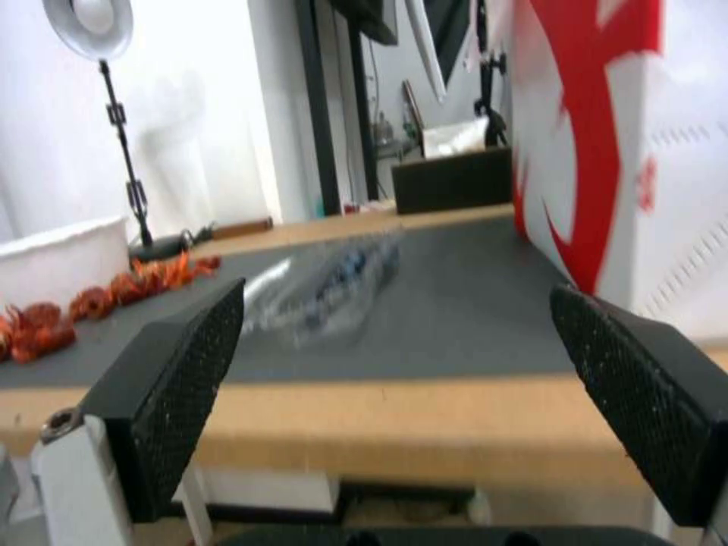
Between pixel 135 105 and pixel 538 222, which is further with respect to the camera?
pixel 135 105

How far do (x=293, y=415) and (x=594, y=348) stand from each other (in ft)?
0.625

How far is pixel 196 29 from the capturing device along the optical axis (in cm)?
87.4

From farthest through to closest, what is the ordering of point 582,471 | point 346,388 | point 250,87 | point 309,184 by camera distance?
1. point 309,184
2. point 250,87
3. point 346,388
4. point 582,471

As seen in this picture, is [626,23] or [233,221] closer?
[626,23]

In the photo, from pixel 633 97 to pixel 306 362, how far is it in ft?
0.830

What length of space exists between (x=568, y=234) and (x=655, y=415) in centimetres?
24.4

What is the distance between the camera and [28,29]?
952 millimetres

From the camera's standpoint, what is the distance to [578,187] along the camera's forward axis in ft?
0.886

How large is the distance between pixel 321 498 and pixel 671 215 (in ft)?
3.673

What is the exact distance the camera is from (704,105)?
19.3cm

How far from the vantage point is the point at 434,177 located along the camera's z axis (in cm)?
70.4

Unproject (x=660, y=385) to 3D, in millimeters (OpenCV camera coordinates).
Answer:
(61, 17, 75)

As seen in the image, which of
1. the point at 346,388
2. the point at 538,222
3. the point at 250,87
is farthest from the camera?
the point at 250,87

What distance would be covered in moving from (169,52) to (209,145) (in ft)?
0.670

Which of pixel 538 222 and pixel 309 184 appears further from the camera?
pixel 309 184

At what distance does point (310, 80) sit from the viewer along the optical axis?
979 millimetres

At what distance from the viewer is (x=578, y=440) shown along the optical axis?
0.183 m

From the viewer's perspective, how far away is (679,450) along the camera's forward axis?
71 millimetres

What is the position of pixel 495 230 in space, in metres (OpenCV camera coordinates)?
(0.184, -0.048, 0.524)

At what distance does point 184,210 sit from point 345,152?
48.8 cm

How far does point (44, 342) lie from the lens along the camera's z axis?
41.3cm

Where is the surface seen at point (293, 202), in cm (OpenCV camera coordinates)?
(-20.4, -15.3, 101.8)
